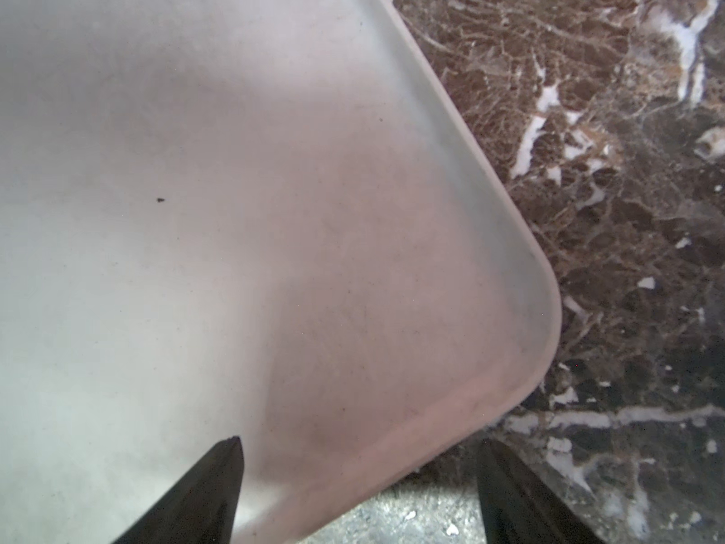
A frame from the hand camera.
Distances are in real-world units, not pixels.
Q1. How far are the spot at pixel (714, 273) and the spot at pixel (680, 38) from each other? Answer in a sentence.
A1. From the spot at pixel (714, 273) to the spot at pixel (680, 38) it is 88 mm.

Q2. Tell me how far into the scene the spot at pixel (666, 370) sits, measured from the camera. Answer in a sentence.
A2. The z-distance from the camera to the spot at pixel (666, 370) is 115 mm.

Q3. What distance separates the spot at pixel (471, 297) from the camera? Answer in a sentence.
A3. The distance from the camera to the spot at pixel (471, 297) comes out to 121 mm.

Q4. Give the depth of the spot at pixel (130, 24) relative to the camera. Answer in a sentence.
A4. The range from the camera to the spot at pixel (130, 24) is 137 mm.

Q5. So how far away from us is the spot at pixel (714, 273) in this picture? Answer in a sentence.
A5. The image puts the spot at pixel (714, 273) at a depth of 118 mm.

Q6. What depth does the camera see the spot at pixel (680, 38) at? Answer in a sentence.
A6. The spot at pixel (680, 38) lies at roughly 127 mm from the camera.

